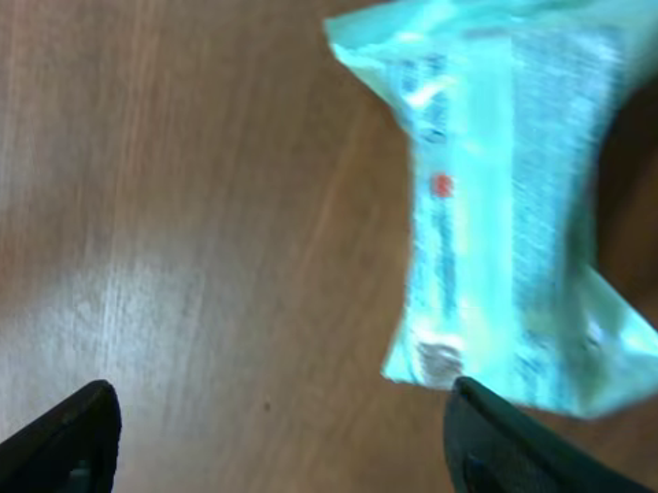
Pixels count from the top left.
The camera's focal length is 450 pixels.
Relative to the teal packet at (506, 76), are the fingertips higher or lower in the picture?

lower

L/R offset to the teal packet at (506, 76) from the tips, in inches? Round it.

2 inches right

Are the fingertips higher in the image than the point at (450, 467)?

yes

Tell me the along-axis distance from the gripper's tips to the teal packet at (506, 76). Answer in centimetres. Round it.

3 centimetres

